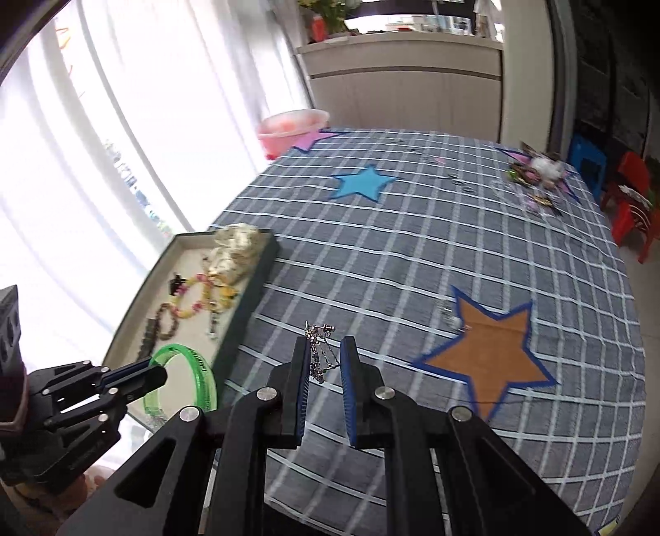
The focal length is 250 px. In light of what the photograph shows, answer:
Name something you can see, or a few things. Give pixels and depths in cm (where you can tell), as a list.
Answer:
- silver chain (319, 350)
- orange star (490, 350): 20.5 cm

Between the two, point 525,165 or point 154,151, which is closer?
point 525,165

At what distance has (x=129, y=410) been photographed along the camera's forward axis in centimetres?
21.5

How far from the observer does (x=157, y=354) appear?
0.164 meters

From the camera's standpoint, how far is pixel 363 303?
274mm

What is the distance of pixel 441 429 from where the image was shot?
0.064 m

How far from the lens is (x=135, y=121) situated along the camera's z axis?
492mm

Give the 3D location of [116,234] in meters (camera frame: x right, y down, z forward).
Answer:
(-0.572, -0.130, 0.521)

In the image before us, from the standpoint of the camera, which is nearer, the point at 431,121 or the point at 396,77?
the point at 396,77

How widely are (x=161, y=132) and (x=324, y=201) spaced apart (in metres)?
0.675

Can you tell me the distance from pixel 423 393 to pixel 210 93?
3.550 ft

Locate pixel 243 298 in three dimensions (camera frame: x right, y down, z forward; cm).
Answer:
(-9.1, 2.0, 28.1)

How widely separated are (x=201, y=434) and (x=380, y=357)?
196 millimetres

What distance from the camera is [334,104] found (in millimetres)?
1321

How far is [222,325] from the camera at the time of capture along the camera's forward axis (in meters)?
0.293

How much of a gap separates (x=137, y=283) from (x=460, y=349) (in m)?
0.810

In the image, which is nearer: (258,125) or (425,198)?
(425,198)

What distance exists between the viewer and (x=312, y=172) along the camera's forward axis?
19.19 inches
